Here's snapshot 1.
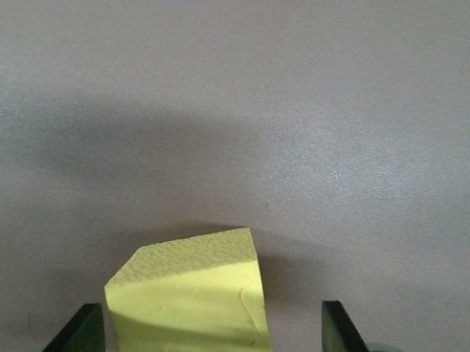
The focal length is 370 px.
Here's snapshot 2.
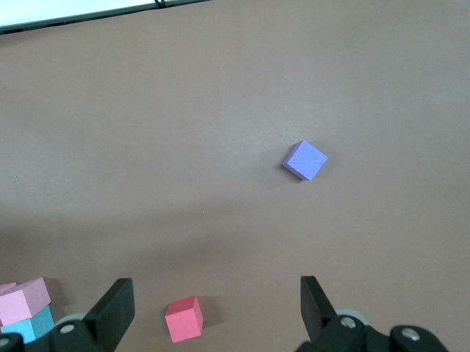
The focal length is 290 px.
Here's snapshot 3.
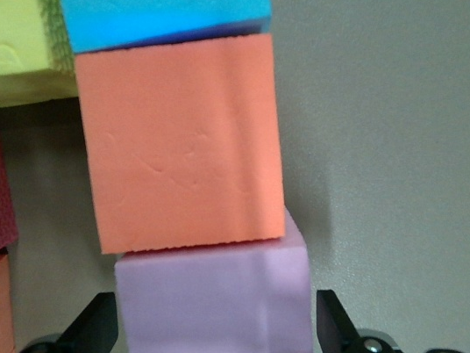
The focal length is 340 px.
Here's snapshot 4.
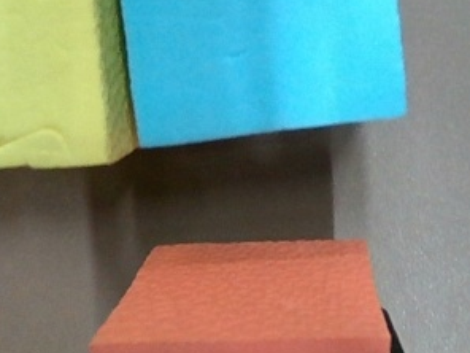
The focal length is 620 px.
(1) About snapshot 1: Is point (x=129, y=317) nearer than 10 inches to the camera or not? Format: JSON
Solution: {"result": true}
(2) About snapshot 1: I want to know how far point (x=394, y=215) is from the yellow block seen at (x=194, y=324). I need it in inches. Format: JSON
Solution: {"result_in": 4.9}
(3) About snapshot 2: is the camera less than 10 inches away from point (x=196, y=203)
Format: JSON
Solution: {"result": false}
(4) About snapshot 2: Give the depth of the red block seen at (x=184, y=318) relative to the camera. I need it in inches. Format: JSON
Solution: {"result_in": 22.6}
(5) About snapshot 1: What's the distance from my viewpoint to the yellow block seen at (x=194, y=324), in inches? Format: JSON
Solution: {"result_in": 5.5}
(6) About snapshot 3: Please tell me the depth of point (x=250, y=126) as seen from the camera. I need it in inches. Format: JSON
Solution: {"result_in": 4.1}
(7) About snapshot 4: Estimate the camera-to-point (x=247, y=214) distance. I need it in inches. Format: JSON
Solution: {"result_in": 7.9}
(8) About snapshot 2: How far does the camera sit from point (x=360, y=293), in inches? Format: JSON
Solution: {"result_in": 25.0}
